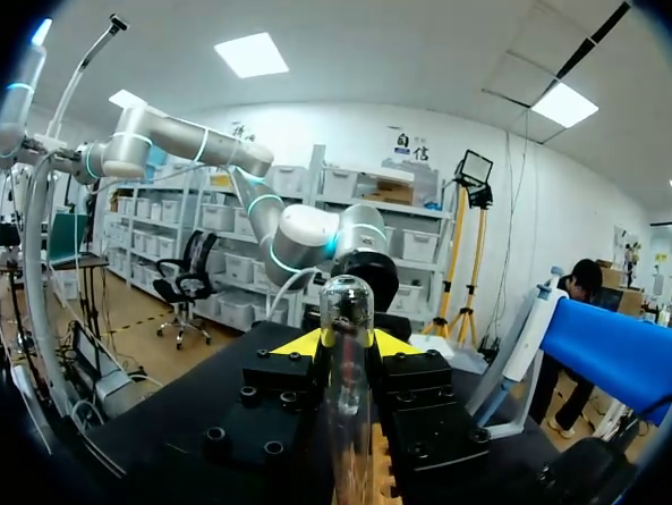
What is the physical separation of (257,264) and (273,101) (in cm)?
205.8

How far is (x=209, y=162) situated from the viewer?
0.540 meters

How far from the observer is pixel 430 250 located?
1.753m

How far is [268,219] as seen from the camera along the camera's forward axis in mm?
500

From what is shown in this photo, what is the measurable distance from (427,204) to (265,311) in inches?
64.89

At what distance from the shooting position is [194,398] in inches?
11.73

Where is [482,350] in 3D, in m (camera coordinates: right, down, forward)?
(1.567, 1.080, 2.089)

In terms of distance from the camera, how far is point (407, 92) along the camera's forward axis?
6.446 feet

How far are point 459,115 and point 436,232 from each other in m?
1.398

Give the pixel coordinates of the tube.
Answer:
[347,400]

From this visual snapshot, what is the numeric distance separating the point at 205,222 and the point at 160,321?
3.649 ft

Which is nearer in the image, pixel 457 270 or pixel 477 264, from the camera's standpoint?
pixel 477 264

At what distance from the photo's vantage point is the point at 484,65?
1.216 metres

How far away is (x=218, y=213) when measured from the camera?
1.995m

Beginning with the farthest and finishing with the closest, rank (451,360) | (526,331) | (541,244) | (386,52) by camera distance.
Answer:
(541,244) → (386,52) → (451,360) → (526,331)

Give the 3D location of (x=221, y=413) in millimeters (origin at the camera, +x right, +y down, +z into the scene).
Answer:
(-187, 259, 288)

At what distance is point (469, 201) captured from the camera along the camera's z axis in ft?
6.306
